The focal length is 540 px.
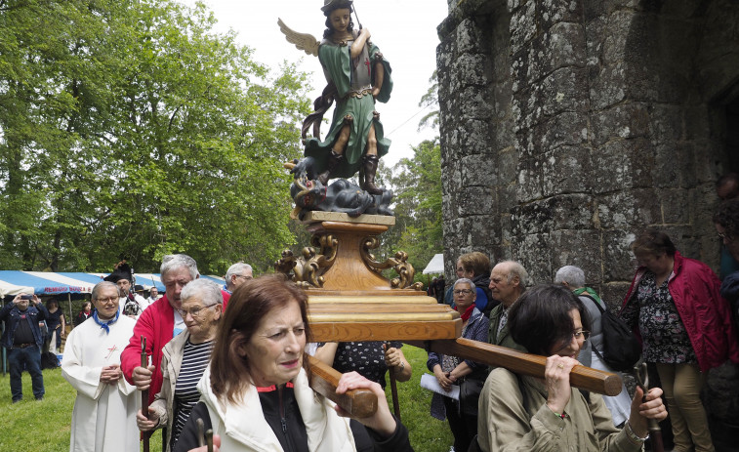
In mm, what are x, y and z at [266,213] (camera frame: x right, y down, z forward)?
(-3852, -477, 20281)

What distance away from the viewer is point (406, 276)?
2.27m

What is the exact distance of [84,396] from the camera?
3.96m

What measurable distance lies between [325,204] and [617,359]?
233 centimetres

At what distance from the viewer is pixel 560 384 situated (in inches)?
63.2

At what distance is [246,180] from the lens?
19641 millimetres

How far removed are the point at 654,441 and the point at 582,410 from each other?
58 cm

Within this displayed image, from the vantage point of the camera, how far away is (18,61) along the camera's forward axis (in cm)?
1212

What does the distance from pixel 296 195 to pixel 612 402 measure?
2573 mm

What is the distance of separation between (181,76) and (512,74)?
628 inches

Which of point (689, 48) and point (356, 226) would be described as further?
point (689, 48)

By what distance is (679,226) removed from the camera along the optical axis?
4.19 metres

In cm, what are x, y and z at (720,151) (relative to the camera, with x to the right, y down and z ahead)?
(283, -60, 435)

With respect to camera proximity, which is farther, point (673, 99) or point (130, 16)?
point (130, 16)

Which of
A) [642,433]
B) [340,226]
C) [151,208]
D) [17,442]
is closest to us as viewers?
[642,433]

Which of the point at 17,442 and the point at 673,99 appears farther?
the point at 17,442

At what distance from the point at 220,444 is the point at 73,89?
18902 mm

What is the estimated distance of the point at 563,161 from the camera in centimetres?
429

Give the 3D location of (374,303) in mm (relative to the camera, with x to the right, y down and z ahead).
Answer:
(18, 289, 2023)

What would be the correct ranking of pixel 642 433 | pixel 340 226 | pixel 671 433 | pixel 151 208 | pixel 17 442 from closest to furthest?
pixel 642 433 < pixel 340 226 < pixel 671 433 < pixel 17 442 < pixel 151 208

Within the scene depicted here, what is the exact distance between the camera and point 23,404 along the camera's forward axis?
8.52m

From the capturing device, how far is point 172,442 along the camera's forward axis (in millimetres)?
2674

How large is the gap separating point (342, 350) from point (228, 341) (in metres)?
1.79
